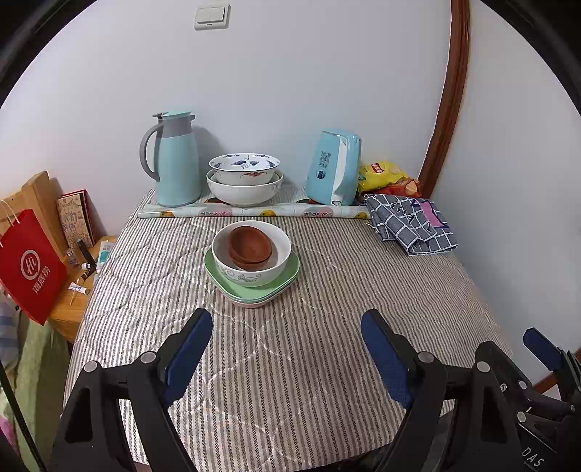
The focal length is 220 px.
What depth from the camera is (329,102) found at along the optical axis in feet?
1.77

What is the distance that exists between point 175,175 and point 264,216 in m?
0.24

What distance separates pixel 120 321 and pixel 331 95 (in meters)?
0.74

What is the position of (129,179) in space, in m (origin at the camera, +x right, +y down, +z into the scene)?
(-0.510, -0.235, 0.563)

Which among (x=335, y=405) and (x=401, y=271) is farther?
(x=401, y=271)

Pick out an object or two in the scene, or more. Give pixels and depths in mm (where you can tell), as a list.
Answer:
- teal thermos jug (174, 160): 448 mm
- red paper bag (31, 265)
- blue-patterned bowl (244, 168)
- folded checked cloth (410, 223)
- rolled fruit-print sheet (254, 211): 514 mm
- larger white bowl (244, 191): 474 mm

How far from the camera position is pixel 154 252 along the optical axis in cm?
40.2

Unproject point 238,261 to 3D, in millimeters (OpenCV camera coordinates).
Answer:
(-74, 14, 334)

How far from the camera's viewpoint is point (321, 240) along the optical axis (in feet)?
1.60

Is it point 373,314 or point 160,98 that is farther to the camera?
point 160,98

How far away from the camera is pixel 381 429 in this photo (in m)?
0.21

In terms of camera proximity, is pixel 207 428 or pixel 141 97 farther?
pixel 141 97

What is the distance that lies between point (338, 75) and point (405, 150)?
1.196 feet

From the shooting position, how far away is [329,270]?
0.42 m

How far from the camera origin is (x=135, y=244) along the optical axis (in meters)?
0.41

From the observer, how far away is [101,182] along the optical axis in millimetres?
532

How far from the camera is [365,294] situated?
0.39m

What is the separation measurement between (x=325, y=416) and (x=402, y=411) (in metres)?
0.12
